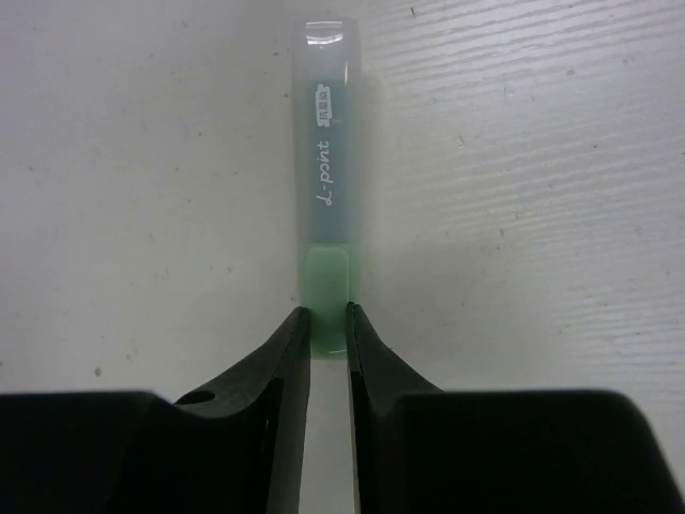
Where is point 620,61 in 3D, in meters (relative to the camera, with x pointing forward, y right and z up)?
(0.150, 0.099, 0.071)

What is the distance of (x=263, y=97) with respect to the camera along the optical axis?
182mm

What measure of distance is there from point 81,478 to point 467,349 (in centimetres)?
17.3

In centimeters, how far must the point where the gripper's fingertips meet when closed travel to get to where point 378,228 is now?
5.1

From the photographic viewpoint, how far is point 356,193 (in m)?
0.18

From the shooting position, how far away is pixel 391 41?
6.54 inches

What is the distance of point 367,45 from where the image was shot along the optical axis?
168 millimetres

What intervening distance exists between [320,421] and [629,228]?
0.16 metres

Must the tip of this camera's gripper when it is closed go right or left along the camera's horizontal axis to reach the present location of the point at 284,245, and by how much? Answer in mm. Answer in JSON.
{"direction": "left", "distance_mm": 22}

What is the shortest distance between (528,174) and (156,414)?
0.535 feet

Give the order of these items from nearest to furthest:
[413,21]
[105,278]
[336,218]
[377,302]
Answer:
[336,218]
[413,21]
[377,302]
[105,278]

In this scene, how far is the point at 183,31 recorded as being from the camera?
0.605ft

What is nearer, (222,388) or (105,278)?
(222,388)

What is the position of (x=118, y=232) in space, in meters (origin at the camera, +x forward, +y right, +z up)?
(0.213, -0.115, 0.014)

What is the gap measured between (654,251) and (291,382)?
15.1 centimetres

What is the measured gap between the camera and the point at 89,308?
228 millimetres

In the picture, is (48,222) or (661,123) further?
(48,222)

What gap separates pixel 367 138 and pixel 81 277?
16.9cm

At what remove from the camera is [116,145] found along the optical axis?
0.20 m

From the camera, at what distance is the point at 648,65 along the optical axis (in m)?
0.15

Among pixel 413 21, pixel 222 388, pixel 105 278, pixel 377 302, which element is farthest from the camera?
pixel 105 278

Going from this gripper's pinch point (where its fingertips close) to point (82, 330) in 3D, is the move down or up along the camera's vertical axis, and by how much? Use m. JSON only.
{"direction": "down", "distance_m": 0.020}

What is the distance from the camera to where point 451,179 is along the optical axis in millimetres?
172

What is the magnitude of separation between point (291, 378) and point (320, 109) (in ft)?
0.28

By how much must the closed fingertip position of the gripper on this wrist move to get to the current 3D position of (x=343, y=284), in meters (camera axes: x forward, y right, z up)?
(-0.006, 0.005, 0.011)

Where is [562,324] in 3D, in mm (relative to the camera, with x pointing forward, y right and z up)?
(173, 90, -27)

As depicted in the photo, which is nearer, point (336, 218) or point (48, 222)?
point (336, 218)
